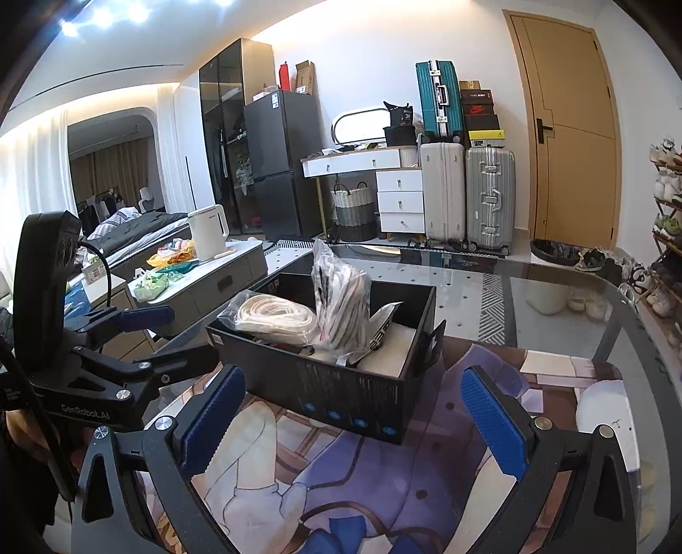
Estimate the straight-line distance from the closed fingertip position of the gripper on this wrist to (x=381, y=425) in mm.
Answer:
68

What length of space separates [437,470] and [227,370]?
153 millimetres

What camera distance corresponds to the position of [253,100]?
6.240ft

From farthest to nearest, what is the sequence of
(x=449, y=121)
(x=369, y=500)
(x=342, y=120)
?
(x=342, y=120) > (x=449, y=121) > (x=369, y=500)

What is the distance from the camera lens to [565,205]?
1568 mm

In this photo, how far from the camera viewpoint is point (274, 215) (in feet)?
7.67

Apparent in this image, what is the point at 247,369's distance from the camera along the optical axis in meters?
0.20

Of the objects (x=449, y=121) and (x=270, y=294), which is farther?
(x=449, y=121)

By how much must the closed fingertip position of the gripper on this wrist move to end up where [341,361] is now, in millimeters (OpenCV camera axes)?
(-10, 11, 54)

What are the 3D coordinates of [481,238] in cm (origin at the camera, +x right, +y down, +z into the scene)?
(88.5, -39.2, 164.1)

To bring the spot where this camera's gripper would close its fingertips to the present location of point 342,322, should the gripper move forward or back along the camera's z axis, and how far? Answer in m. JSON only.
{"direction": "forward", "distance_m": 0.034}

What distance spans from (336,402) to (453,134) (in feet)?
6.08

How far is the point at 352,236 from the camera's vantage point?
2.12 m

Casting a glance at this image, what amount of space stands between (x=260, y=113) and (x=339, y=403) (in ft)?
8.41

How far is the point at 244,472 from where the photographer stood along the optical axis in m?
0.15

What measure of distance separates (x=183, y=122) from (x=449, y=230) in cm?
350.5

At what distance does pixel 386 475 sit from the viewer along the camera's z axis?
151 millimetres

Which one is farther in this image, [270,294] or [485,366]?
[270,294]

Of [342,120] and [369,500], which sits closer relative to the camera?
[369,500]

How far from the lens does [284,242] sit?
2.38m

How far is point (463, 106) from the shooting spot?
4.499ft

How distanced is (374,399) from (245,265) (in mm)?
1019

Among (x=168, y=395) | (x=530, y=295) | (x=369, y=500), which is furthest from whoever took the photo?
(x=530, y=295)

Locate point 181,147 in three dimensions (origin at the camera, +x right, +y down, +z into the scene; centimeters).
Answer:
(-233.8, -199.8, 254.5)

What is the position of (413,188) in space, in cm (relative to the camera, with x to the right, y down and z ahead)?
(42.6, -76.0, 173.4)

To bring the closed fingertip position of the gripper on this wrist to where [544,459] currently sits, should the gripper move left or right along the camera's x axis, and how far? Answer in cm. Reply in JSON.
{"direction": "right", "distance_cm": 4.9}

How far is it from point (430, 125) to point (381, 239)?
100.4 cm
